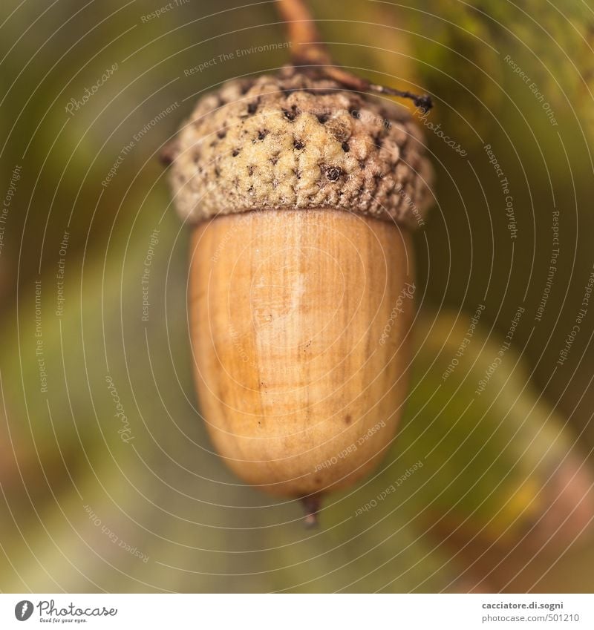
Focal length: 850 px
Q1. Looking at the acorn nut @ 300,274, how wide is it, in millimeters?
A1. Side to side, the width of the acorn nut @ 300,274 is about 15 mm.

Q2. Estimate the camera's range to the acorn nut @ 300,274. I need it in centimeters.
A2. In camera coordinates, the acorn nut @ 300,274 has a depth of 5.6 cm.

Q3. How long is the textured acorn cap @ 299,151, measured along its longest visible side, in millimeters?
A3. In real life, the textured acorn cap @ 299,151 is about 17 mm long.

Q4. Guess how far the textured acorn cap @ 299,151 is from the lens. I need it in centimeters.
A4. The distance from the camera to the textured acorn cap @ 299,151 is 5.5 cm.

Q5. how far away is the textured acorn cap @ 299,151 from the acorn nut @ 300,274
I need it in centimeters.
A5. The distance from the acorn nut @ 300,274 to the textured acorn cap @ 299,151 is 0.8 cm.

